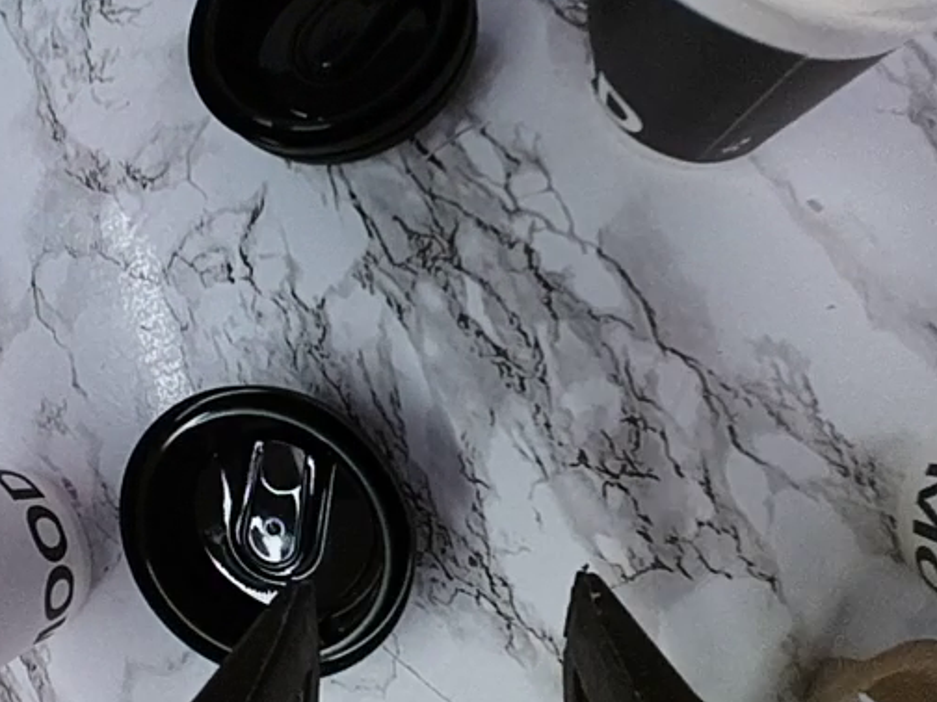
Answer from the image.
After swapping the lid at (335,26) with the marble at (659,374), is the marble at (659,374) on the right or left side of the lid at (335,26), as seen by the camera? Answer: Left.
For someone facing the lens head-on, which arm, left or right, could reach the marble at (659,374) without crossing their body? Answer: Left.
